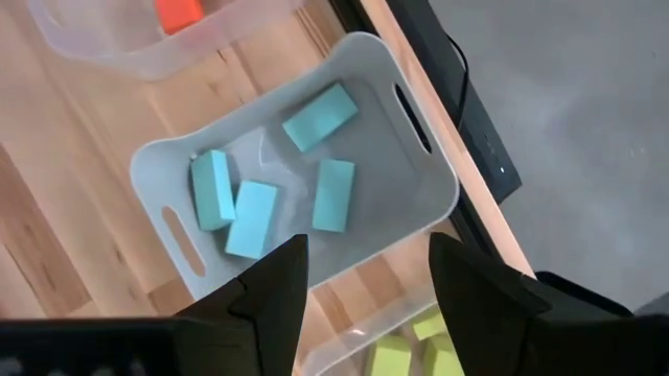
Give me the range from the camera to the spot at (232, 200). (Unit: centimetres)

30.0 centimetres

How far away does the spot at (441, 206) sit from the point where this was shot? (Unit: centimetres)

24.4 centimetres

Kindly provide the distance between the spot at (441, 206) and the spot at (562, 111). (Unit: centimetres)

123.1 centimetres

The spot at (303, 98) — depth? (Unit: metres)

0.295 metres

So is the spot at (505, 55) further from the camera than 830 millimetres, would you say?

yes

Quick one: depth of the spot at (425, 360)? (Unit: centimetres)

30.0 centimetres

